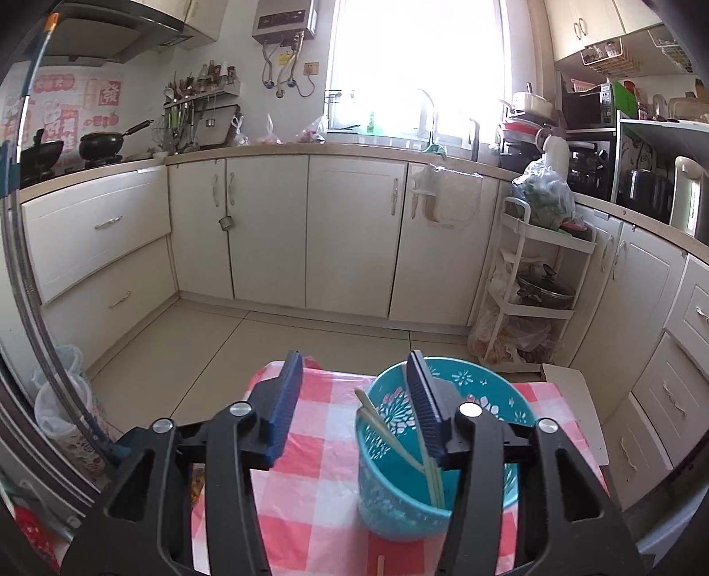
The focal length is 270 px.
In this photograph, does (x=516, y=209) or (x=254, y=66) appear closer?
(x=516, y=209)

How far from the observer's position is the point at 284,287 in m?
1.200

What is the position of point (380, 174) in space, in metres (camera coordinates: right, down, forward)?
(0.103, -0.421, 0.949)

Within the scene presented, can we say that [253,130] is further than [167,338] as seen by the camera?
Yes

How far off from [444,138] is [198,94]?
1507 millimetres

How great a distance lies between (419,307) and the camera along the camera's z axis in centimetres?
116.1

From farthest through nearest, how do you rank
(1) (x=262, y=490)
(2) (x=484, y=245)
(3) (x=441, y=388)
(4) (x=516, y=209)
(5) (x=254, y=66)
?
(5) (x=254, y=66) → (2) (x=484, y=245) → (4) (x=516, y=209) → (1) (x=262, y=490) → (3) (x=441, y=388)

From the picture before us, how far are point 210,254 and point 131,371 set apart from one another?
65.5 cm

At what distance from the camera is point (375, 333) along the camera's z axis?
122.6cm

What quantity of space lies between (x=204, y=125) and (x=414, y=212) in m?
1.339

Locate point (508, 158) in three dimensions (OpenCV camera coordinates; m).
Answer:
(0.835, -0.693, 1.168)

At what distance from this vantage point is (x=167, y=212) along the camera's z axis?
1.061 metres

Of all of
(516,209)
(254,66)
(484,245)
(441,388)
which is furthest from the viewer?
(254,66)

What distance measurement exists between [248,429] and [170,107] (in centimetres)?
196.9

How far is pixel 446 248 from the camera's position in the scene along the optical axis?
3.368 ft

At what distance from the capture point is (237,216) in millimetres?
1068

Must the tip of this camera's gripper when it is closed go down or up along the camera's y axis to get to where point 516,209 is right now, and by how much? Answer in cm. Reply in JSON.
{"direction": "up", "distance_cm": 30.2}

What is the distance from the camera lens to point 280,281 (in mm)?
1188

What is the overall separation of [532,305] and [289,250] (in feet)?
3.222

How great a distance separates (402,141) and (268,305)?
1.150m

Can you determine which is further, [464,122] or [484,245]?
[464,122]

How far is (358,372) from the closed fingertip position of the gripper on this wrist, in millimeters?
922

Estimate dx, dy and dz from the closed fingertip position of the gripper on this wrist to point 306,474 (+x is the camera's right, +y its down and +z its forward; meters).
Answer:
(-0.050, 0.170, 0.114)

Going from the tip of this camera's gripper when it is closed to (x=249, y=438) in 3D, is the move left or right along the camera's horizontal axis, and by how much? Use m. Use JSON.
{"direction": "left", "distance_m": 0.030}

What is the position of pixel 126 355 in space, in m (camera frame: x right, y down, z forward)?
(-0.999, 0.299, 0.871)

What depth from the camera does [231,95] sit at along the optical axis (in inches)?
49.31

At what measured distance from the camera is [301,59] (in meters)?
1.161
